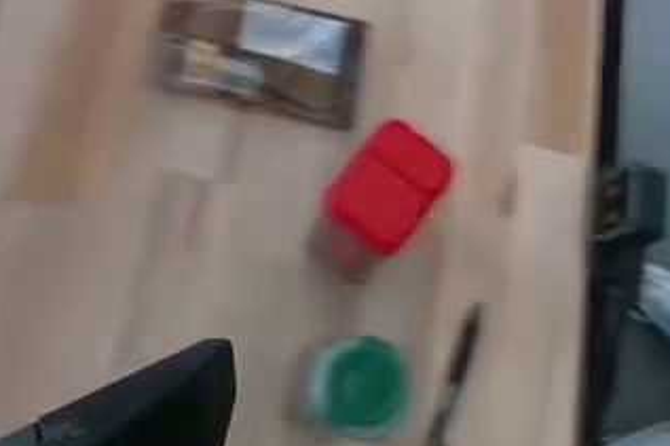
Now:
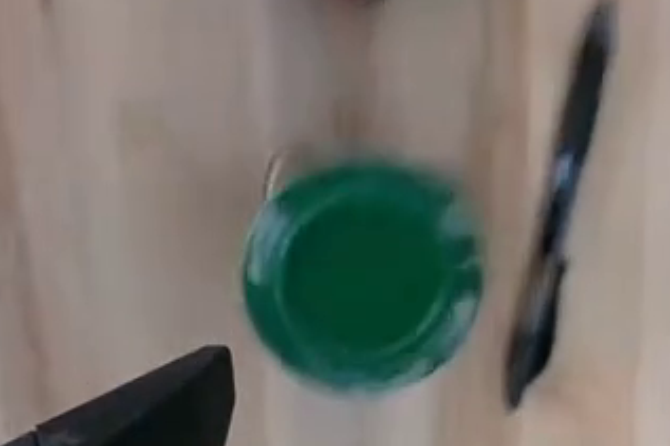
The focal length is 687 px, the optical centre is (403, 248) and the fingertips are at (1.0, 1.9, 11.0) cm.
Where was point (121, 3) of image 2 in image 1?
[228, 258]
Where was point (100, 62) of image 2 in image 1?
[207, 285]
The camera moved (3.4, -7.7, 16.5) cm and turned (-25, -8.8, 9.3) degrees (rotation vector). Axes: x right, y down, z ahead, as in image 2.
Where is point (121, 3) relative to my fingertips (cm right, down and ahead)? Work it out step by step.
In image 1: (228, 258)
Lens distortion: small
Corrected for the turn = (228, 258) rotated by (25, 8.8, -9.3) degrees = (307, -33)
Parallax in x = 307 - 121 = 186 px
Pixels from centre = 307 - 403 = -96 px
Depth = (focal length * move right - pixels from centre * move ahead) / parallax = (687 * 3.4 - (-96) * 16.5) / 186 = (2335.8 - (-1584)) / 186 = 3919.8 / 186 = 21.1 cm
Right of the camera ≈ -8.8 cm
Down from the camera ≈ -7.6 cm
From the fingertips = (right, down, depth) - fingertips = (-8.8, -7.6, 21.1) - (1.0, 1.9, 11.0) = (-9.8, -9.5, 10.1) cm
Would the fingertips close on that exact spot? no
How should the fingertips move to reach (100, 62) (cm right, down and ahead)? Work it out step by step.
In image 1: (207, 285)
Lens distortion: small
Corrected for the turn = (207, 285) rotated by (25, 8.8, -9.3) degrees = (293, 1)
Parallax in x = 293 - 100 = 193 px
Pixels from centre = 293 - 403 = -110 px
Depth = (focal length * move right - pixels from centre * move ahead) / parallax = (687 * 3.4 - (-110) * 16.5) / 193 = (2335.8 - (-1815)) / 193 = 4150.8 / 193 = 21.5 cm
Right of the camera = (x - centre x) * depth / focal length = (100 - 403) * 21.5 / 687 = -9.5 cm
Down from the camera = (y - centre y) * depth / focal length = (62 - 248) * 21.5 / 687 = -5.8 cm
From the fingertips = (right, down, depth) - fingertips = (-9.5, -5.8, 21.5) - (1.0, 1.9, 11.0) = (-10.5, -7.7, 10.5) cm
Would the fingertips close on that exact spot? no
